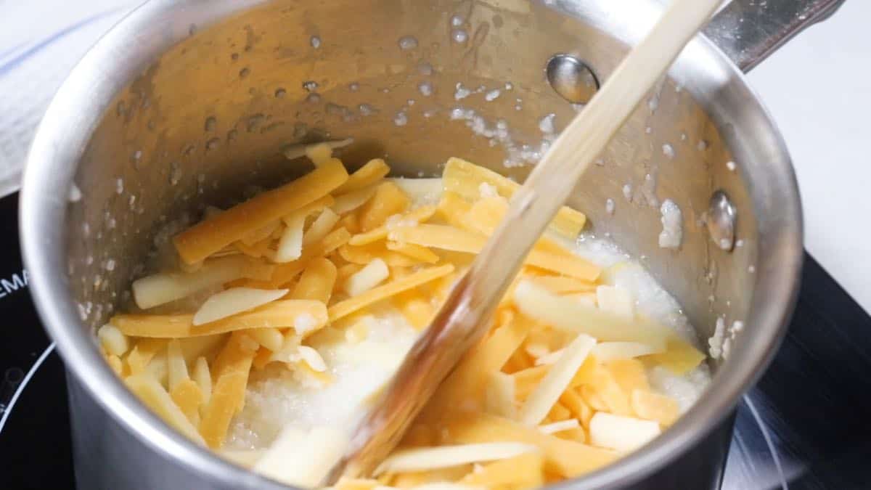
Say the depth of the shredded cheese at column 221, row 326. No need to be exact.
Answer:
Somewhere near 353 millimetres.
Say the depth of the rivet on pan interior at column 722, row 221. No need to be exact.
Answer:
Somewhere near 335 millimetres.
Say the depth of the surface at column 414, row 173. No need to be exact.
Answer:
Somewhere near 403 millimetres.
Say the depth of the surface at column 97, row 144. No need to be exact.
Answer:
Somewhere near 313 millimetres.
Say the depth of the surface at column 610, row 119. No need to be exact.
Answer:
Somewhere near 306 millimetres.
